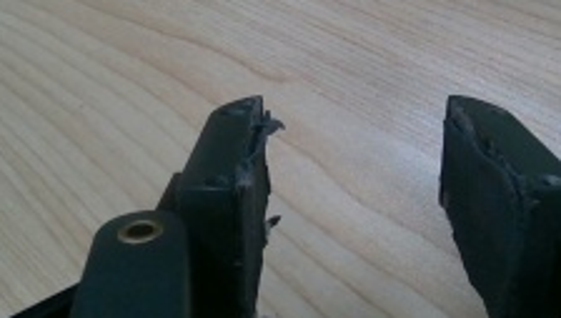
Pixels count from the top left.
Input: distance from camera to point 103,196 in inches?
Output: 7.0
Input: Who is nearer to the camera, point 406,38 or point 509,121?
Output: point 509,121
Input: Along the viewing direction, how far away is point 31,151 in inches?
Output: 7.8
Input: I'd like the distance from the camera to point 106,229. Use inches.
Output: 2.9
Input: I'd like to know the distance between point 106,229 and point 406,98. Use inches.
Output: 3.7
